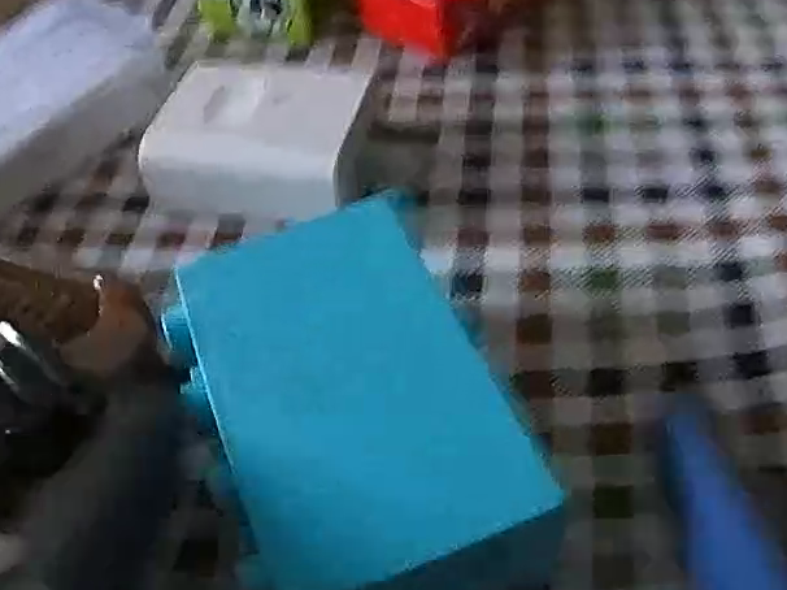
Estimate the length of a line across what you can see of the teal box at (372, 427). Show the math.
Actual size ≈ 4.2 cm
Edge pixels: (213, 480), (503, 384)
Apparent size = √((503 - 213)² + (480 - 384)²) = 305 px
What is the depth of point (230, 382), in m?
0.11
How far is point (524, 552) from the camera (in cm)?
9.7
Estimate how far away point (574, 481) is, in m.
0.12
